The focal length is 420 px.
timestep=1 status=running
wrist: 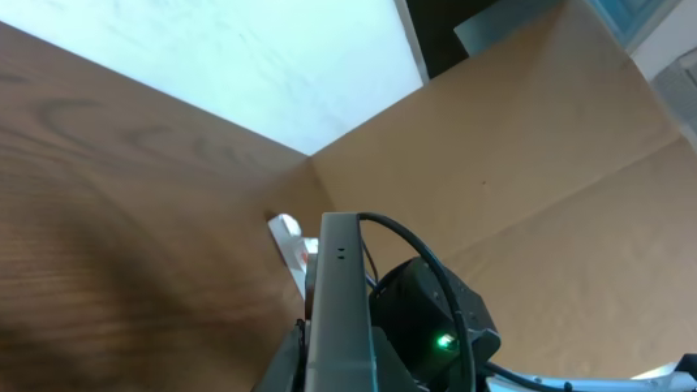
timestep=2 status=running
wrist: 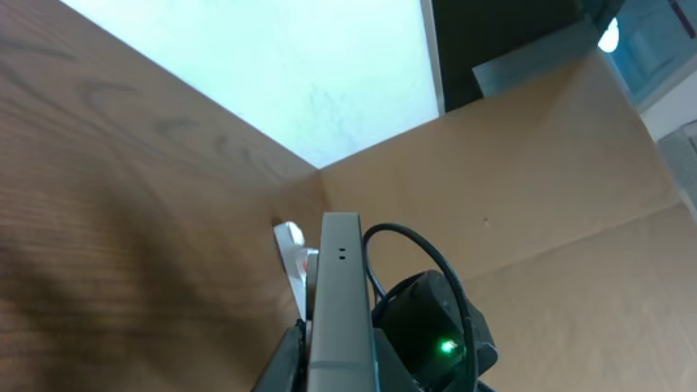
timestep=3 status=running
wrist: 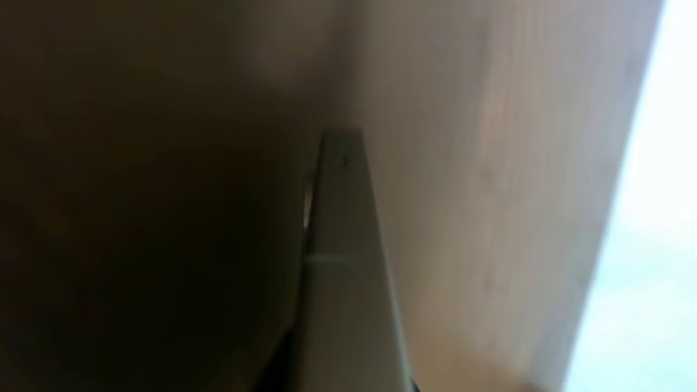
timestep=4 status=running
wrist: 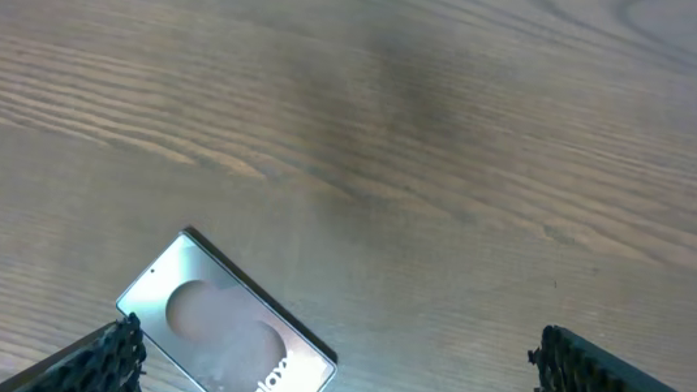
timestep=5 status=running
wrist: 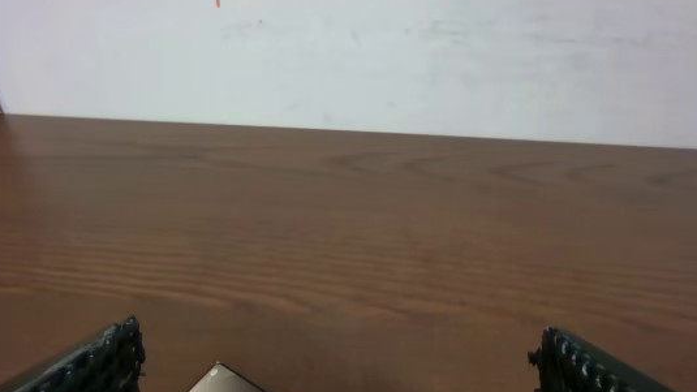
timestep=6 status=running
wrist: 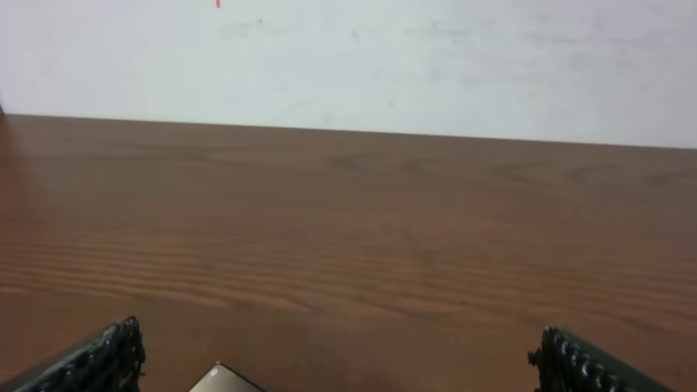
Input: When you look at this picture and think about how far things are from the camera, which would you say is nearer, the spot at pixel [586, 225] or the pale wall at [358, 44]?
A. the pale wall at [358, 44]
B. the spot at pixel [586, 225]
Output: B
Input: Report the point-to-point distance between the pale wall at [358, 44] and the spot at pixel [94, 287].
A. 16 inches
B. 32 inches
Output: A
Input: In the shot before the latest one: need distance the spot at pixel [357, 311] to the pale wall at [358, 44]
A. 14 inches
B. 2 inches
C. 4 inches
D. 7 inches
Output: A
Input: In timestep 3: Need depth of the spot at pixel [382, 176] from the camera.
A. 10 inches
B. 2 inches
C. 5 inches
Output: C
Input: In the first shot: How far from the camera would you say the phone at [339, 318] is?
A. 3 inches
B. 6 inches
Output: A
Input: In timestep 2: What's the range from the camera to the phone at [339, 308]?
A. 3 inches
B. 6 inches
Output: A
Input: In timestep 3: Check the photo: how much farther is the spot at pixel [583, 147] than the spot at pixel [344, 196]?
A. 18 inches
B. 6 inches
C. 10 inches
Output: C
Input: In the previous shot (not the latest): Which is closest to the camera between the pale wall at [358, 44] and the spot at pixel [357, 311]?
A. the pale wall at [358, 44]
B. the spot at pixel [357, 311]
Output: B
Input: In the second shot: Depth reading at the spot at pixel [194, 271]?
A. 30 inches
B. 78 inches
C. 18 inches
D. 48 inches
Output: C
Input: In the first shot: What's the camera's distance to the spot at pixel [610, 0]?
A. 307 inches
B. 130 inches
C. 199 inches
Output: B
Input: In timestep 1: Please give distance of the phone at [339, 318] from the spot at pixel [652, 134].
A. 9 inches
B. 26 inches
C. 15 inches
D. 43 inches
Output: D
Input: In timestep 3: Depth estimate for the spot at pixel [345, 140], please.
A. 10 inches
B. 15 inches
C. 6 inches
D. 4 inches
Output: D
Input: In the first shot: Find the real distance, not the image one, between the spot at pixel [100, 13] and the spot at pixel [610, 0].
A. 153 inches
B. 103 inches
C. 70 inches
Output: A
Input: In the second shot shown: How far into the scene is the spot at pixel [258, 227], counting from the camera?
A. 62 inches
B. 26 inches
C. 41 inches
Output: B
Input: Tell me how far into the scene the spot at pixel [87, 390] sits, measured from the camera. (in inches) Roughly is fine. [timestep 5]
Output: 3 inches
